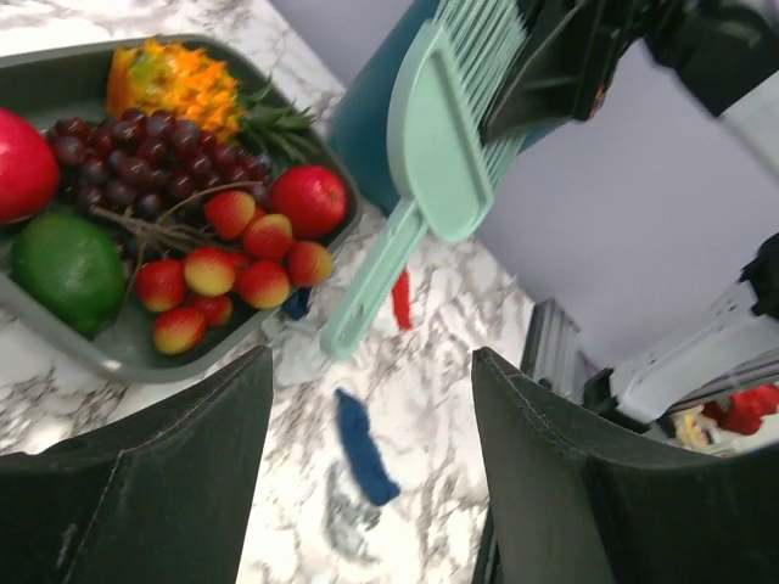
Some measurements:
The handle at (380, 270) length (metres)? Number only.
0.079
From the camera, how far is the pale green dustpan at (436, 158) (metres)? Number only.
0.221
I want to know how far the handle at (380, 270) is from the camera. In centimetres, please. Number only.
21.7
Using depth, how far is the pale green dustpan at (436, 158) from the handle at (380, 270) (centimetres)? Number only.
5.9
